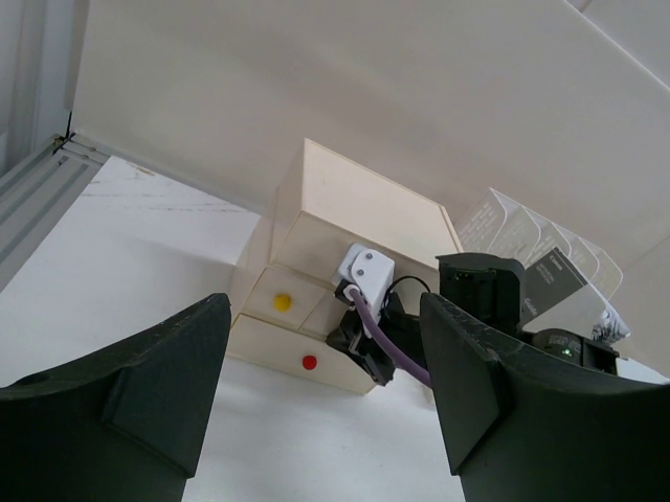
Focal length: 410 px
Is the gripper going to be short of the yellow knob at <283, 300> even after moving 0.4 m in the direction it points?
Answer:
no
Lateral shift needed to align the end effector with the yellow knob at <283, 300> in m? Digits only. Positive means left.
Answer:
0.055
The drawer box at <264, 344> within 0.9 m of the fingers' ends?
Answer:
yes
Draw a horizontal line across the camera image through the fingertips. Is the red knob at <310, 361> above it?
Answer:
no
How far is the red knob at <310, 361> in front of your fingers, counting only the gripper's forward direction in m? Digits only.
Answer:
0.148
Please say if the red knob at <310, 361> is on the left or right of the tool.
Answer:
left
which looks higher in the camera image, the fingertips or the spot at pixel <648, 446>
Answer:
the fingertips
